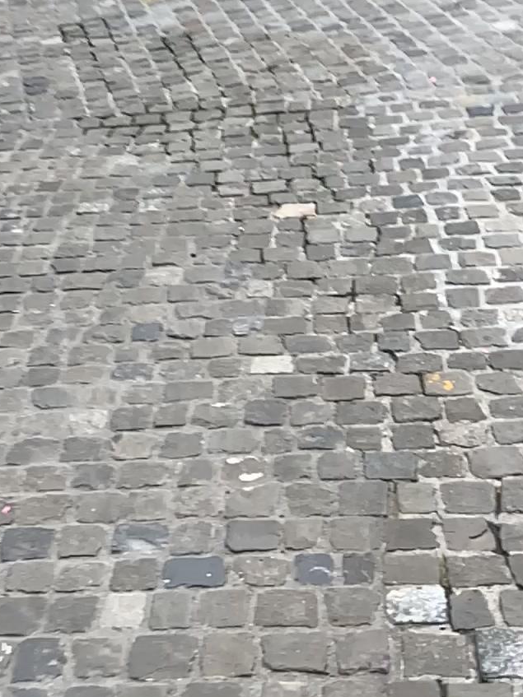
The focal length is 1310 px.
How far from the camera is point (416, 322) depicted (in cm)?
314

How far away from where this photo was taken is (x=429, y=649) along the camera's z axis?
2152 mm

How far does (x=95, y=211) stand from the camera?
12.9 ft

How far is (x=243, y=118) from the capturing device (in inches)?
180

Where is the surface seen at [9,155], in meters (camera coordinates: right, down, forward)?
(-0.86, -0.66, 4.44)

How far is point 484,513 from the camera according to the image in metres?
2.46

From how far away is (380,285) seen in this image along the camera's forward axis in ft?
10.9

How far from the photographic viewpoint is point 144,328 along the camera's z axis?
320cm

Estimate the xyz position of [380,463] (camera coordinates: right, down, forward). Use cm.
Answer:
(23, 23, 263)

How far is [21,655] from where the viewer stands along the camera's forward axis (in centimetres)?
219

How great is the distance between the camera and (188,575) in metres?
2.36

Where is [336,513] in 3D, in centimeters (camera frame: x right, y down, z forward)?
(14, 31, 249)
